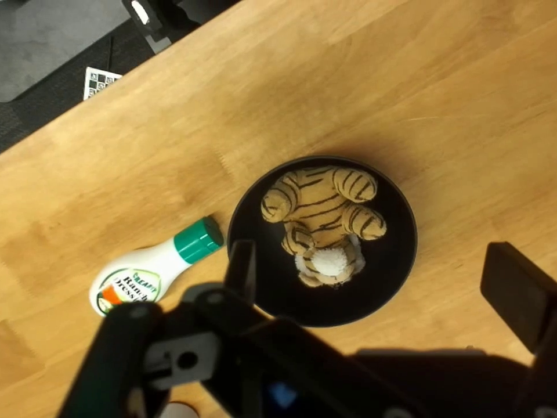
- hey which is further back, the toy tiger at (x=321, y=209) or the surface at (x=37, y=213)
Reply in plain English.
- My answer is the surface at (x=37, y=213).
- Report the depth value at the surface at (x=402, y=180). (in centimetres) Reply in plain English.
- I'd estimate 42 cm.
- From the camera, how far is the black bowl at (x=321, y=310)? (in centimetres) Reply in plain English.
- Roughly 43 cm from the viewpoint.
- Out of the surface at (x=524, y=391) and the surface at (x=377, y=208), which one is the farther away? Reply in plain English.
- The surface at (x=377, y=208) is the farther one.
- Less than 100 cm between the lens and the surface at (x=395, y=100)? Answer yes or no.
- yes
